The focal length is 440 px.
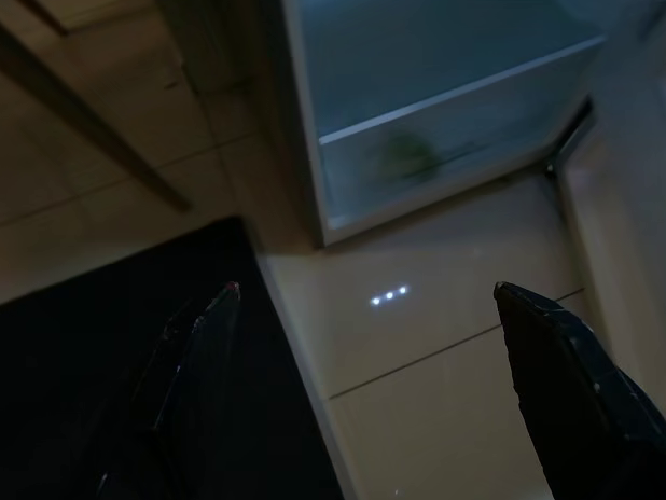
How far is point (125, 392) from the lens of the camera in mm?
69

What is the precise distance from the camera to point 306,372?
2.310 feet

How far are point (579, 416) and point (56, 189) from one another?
1010 mm

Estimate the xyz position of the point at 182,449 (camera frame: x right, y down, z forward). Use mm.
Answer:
(-24, 32, 71)

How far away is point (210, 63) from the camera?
0.865 m

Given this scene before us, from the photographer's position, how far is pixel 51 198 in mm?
875

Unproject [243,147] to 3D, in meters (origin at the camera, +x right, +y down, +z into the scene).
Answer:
(-0.175, -0.201, 0.858)

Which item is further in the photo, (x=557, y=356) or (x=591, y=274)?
(x=591, y=274)

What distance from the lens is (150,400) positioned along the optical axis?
0.223 feet

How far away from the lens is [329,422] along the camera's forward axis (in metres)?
0.681

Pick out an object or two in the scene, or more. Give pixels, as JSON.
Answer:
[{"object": "floor tile", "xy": [444, 420]}]

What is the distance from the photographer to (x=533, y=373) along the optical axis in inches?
3.64

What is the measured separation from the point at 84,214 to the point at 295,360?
20.14 inches

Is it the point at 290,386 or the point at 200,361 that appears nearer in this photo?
the point at 200,361

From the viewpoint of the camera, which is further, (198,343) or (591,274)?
(591,274)

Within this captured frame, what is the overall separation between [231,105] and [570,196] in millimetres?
668

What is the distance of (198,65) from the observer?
0.869m

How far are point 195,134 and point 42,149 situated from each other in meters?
0.329
